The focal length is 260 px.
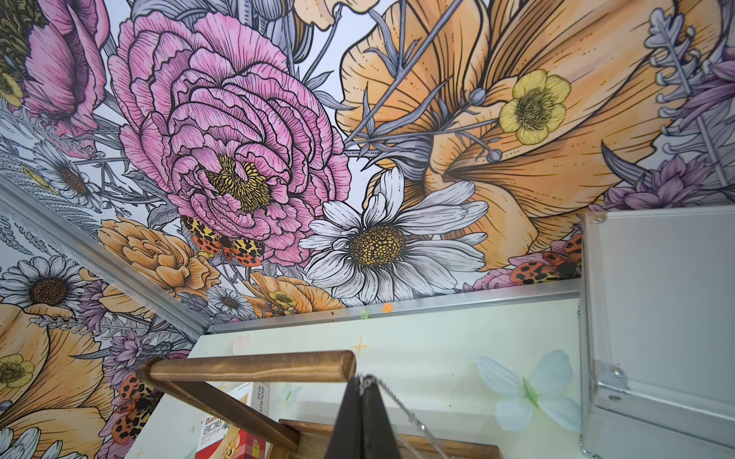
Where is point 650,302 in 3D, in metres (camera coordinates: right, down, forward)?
(0.201, 0.040, 0.177)

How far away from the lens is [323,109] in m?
0.29

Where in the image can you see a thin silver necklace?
(414, 419)

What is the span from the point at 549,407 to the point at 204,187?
0.53 m

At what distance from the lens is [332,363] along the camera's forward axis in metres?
0.16

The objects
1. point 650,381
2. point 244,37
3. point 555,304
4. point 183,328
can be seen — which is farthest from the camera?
point 183,328

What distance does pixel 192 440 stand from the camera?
1.601 feet

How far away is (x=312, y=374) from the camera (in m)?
0.16

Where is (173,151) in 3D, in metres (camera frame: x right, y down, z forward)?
(-0.268, -0.118, 0.368)

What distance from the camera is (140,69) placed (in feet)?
0.98

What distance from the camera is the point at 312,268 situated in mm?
485

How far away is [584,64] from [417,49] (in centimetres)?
14.3

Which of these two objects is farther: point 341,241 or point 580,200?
point 341,241

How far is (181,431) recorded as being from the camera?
0.52 m

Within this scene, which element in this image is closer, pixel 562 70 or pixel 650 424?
pixel 650 424

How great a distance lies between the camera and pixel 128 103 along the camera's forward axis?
331 mm

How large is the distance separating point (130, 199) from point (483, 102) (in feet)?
1.87

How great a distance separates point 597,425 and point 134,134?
589 millimetres
